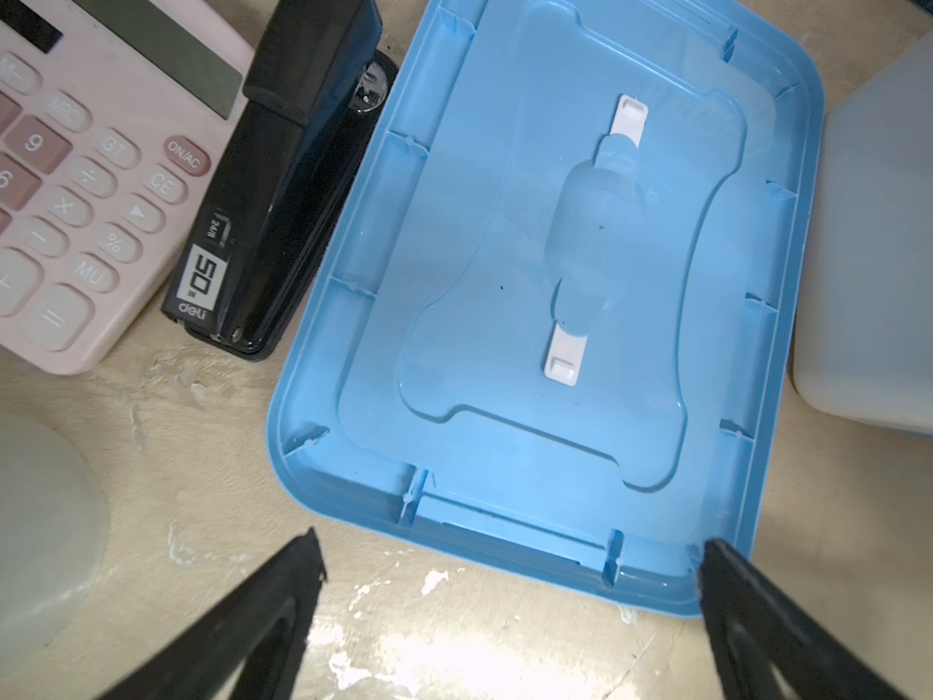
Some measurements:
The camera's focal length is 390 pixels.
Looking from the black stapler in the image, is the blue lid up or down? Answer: Down.
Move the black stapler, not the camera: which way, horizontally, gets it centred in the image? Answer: Right.
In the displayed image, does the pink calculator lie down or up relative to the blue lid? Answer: Up.
